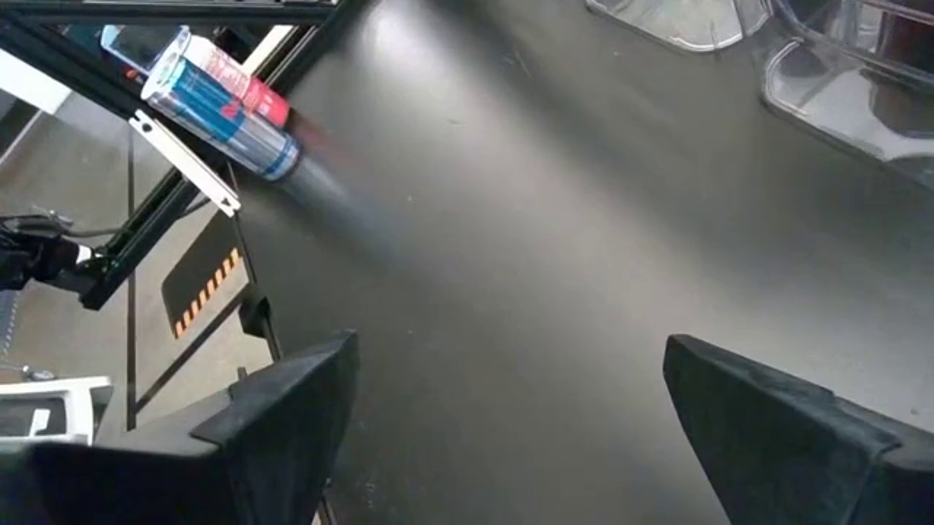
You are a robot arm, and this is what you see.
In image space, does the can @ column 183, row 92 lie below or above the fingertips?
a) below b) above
b
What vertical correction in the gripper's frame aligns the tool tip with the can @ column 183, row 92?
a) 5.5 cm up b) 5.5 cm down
a
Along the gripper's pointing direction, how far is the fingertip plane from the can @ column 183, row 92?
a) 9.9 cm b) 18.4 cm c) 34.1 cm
c
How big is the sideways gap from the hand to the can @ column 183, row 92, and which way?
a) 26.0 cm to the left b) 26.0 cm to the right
a
